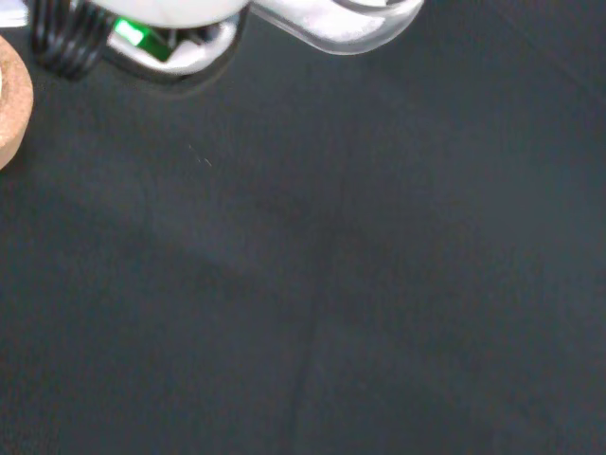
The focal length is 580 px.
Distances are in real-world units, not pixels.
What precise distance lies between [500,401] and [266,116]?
26.7 centimetres

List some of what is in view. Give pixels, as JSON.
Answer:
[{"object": "cork ring", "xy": [14, 100]}]

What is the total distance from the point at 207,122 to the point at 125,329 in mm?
141

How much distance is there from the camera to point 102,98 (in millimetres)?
331

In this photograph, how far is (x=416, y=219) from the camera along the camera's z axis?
0.45m

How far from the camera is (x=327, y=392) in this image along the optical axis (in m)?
0.35

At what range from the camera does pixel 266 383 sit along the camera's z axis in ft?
1.07

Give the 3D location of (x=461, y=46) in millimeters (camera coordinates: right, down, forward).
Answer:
(152, -177, 567)

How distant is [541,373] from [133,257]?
335 millimetres

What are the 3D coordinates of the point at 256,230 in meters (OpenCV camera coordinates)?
(-0.031, 0.002, 0.358)

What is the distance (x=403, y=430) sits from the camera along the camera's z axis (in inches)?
14.55

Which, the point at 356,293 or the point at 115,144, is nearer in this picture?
the point at 115,144

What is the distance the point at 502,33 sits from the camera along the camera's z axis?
2.040ft

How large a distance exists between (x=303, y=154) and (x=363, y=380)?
0.516 ft

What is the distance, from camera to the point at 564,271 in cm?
53.2

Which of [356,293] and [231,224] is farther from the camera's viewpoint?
[356,293]

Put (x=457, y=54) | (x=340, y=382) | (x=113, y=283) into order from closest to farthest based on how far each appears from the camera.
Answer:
(x=113, y=283) → (x=340, y=382) → (x=457, y=54)

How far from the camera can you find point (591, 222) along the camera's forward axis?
0.59 meters
